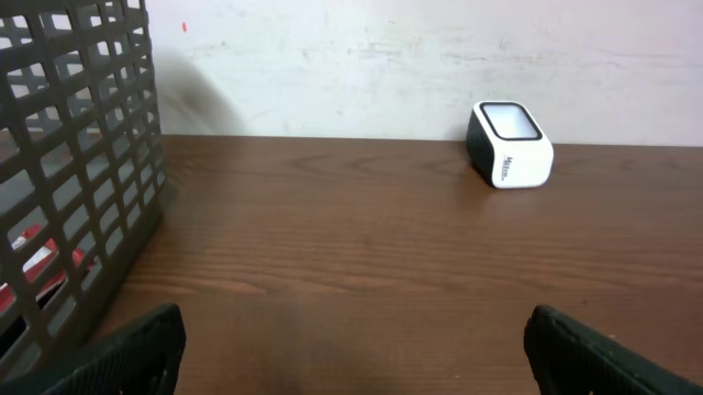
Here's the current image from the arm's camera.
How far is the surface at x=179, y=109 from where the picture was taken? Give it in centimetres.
I'd say 57.4 centimetres.
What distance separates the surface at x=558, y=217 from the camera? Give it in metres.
Looks like 0.438 metres.
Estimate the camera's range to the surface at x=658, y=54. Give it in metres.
Roughly 0.566 metres.
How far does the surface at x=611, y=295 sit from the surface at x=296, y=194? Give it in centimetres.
Estimated: 35.0 centimetres.
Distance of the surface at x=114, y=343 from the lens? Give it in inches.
Roughly 2.8 inches from the viewpoint.
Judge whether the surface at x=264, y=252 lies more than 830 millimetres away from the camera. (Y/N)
N
